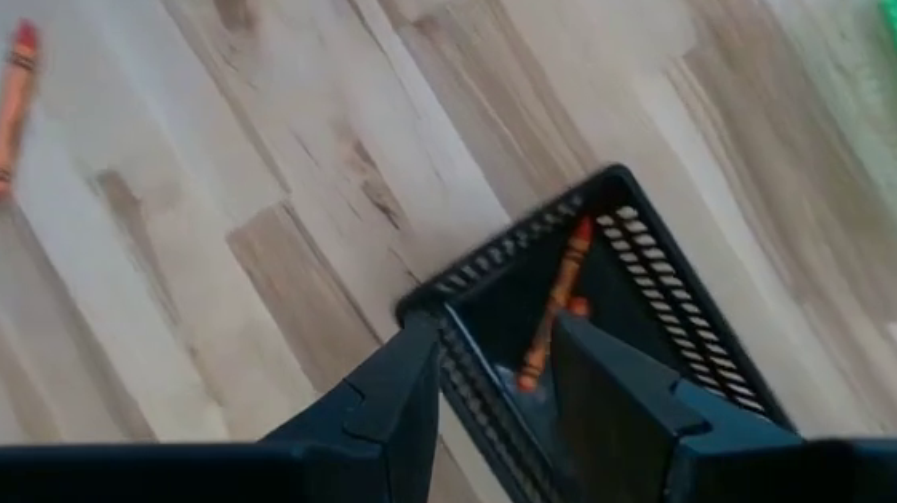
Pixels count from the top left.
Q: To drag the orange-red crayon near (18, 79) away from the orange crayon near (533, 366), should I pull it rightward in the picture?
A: no
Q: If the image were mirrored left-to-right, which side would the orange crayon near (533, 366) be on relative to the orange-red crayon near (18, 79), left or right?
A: left
